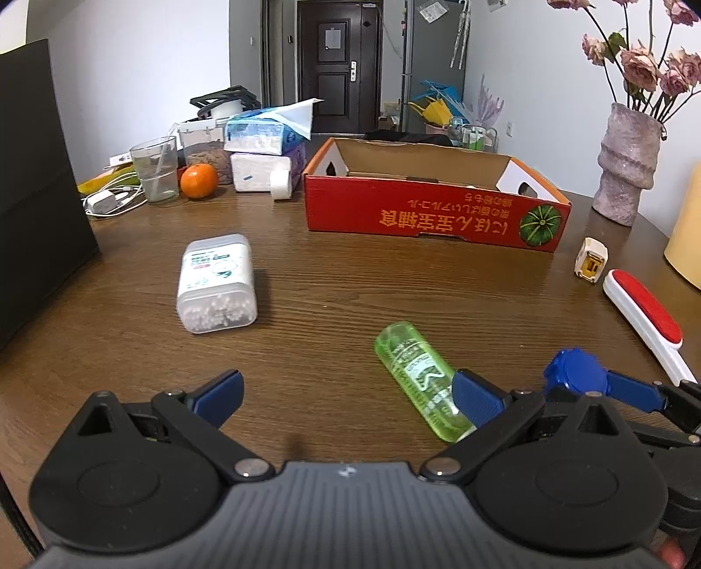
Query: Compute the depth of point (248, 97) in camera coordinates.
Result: Around 0.489 meters.
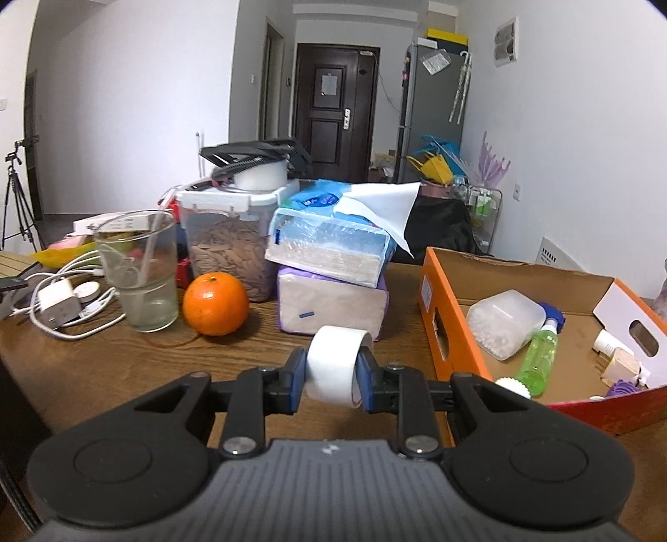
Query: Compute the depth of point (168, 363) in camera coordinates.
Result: Around 0.246 meters.
